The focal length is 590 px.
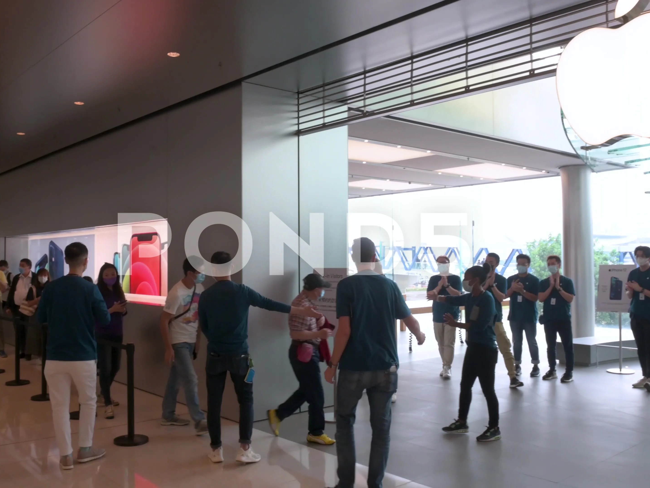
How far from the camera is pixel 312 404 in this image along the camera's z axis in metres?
4.97

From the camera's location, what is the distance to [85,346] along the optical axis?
416cm

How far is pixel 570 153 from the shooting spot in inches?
392

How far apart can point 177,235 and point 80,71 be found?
195 cm

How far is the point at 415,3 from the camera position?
418 centimetres

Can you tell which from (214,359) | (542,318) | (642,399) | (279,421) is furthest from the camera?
(542,318)

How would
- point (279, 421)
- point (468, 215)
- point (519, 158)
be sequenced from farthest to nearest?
1. point (468, 215)
2. point (519, 158)
3. point (279, 421)

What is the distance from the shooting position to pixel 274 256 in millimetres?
5872

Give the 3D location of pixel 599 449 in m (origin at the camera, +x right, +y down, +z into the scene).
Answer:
(2.21, 1.66, 4.92)

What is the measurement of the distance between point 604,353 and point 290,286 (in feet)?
19.4

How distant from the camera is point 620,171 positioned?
10.9 meters

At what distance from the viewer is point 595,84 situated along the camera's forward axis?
2.11 m

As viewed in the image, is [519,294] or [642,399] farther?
[519,294]

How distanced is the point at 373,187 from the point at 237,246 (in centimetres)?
909

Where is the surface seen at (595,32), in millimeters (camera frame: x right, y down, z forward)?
(956, -749, 2158)

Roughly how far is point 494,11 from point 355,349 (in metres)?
2.60

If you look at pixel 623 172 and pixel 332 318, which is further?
pixel 623 172

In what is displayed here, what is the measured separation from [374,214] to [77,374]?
1283cm

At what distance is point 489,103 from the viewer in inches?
328

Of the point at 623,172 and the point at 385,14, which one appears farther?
the point at 623,172

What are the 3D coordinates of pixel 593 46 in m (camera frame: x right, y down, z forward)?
(0.94, -0.69, 2.14)

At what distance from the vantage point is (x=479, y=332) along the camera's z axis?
5096 mm

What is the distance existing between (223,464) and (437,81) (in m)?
4.89
